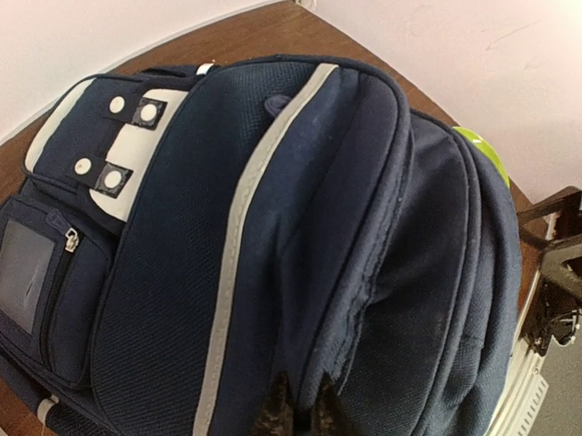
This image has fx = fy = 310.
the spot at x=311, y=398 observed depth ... 73 mm
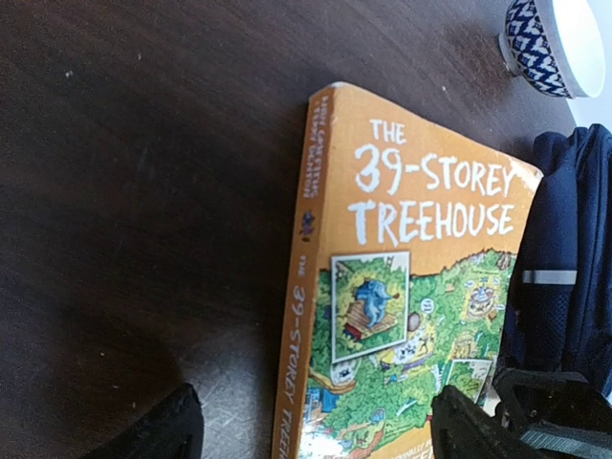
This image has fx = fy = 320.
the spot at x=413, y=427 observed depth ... 134 mm
